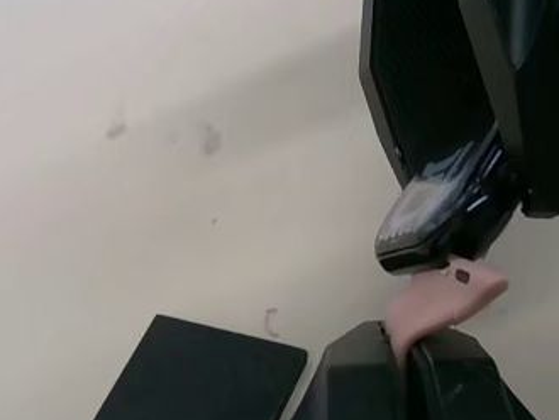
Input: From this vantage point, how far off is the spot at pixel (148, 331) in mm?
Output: ~215 mm
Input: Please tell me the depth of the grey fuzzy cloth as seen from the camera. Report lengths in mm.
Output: I can't spot any grey fuzzy cloth.
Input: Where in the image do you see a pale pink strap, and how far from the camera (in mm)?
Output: (446, 300), 87 mm
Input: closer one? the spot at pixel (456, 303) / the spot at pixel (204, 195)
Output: the spot at pixel (456, 303)
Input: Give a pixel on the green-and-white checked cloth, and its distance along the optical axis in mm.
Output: The camera can't see the green-and-white checked cloth from here.
